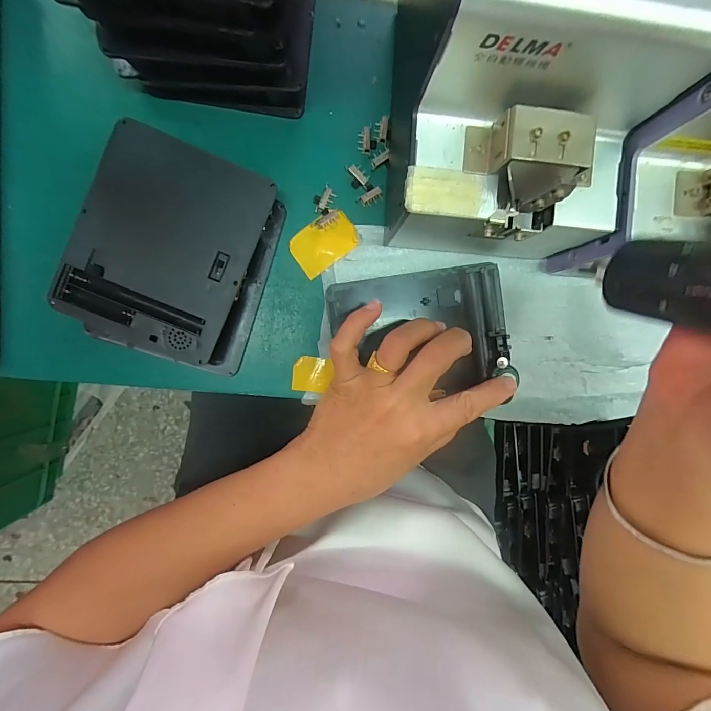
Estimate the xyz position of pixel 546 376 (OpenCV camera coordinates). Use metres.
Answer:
(0.153, 0.017, 0.297)

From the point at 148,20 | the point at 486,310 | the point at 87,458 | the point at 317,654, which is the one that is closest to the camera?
the point at 317,654

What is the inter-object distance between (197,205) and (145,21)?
0.307 ft

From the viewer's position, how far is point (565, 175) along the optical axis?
195mm

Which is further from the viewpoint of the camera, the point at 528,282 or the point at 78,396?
the point at 78,396

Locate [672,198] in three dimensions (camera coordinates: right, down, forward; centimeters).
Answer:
(18.4, -9.1, 21.5)

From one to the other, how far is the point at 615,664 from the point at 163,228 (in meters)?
0.416

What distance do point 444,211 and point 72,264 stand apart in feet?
0.778

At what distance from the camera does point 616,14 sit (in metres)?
0.143

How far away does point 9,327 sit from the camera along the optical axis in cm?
26.0

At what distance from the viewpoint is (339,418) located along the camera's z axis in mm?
250

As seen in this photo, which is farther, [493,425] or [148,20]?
[493,425]

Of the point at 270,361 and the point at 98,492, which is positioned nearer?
the point at 270,361

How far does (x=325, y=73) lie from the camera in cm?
27.1

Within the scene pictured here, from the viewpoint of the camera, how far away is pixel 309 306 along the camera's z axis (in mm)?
279

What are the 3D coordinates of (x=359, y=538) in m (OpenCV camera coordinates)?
(0.003, 0.137, 0.276)

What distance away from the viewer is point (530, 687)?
161 millimetres

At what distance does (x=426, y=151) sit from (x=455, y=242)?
3.76 inches

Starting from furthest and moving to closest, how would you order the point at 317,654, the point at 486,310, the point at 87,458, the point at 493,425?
the point at 87,458, the point at 493,425, the point at 486,310, the point at 317,654

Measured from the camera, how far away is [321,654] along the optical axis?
0.548 ft

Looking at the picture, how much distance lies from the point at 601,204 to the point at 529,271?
2.88 inches

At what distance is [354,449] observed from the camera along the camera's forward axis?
0.240 m

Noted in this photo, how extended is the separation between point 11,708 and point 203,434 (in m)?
0.293
